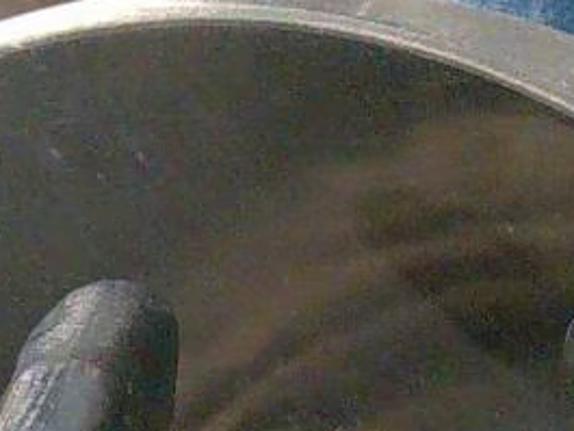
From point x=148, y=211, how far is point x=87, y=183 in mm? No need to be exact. 14 millimeters
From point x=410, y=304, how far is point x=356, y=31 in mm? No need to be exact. 82 millimeters
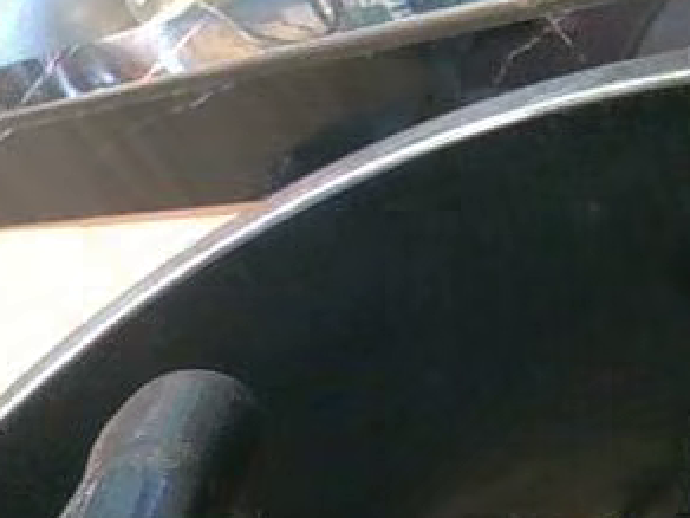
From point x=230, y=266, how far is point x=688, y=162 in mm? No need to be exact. 102 millimeters
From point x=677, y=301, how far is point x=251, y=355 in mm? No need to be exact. 100 millimeters
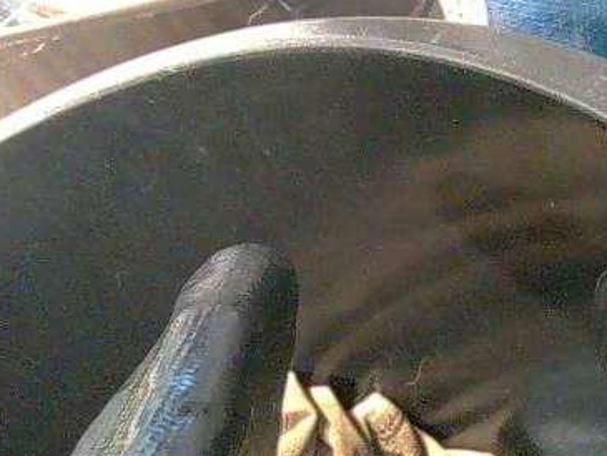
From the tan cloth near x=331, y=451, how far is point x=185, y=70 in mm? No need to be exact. 177 millimeters
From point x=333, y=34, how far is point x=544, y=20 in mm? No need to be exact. 135 millimeters
